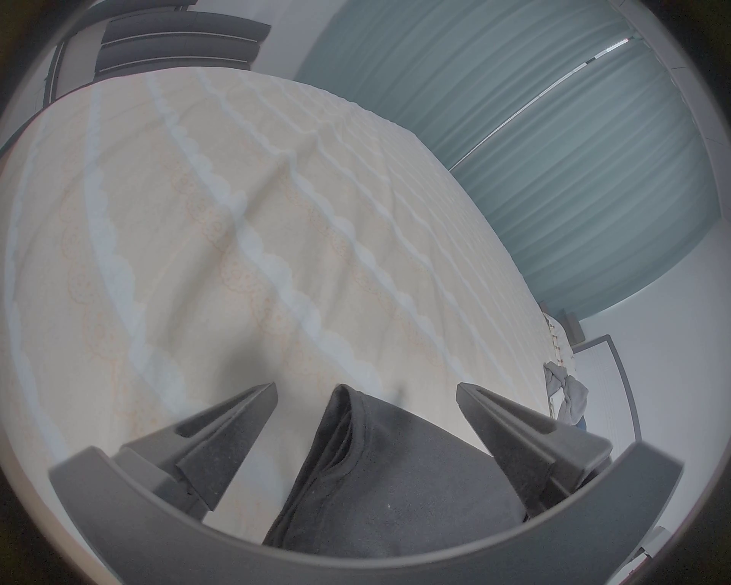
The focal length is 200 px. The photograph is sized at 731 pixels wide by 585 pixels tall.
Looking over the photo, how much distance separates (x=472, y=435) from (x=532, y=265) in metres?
1.722

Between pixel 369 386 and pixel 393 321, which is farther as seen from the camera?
pixel 393 321

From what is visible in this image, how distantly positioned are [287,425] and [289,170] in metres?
0.189

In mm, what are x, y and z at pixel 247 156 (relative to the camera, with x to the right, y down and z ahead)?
(-100, -116, 132)

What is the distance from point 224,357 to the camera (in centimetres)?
7.6

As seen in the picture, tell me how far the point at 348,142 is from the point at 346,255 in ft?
0.804

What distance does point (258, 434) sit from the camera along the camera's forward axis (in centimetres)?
6.9

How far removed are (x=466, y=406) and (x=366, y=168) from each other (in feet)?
0.964

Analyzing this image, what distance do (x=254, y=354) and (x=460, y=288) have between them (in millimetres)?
260

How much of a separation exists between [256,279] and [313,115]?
12.95 inches

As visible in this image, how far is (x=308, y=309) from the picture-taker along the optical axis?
11.4 centimetres

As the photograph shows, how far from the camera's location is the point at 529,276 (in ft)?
4.414

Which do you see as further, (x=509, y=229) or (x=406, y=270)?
(x=509, y=229)

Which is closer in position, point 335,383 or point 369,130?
point 335,383

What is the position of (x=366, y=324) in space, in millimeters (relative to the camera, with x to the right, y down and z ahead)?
(1, 22, 135)

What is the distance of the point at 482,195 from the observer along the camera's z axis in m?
1.217

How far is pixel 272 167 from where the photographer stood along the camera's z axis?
14.1 cm

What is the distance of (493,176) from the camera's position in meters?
1.107

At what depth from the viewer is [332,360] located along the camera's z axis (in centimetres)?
10.9

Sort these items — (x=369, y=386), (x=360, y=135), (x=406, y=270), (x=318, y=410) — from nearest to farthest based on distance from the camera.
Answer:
(x=318, y=410) < (x=369, y=386) < (x=406, y=270) < (x=360, y=135)

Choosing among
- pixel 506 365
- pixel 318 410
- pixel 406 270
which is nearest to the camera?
pixel 318 410

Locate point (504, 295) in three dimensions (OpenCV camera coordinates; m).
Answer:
(0.353, 0.007, 0.432)

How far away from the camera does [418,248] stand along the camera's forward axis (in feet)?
0.756
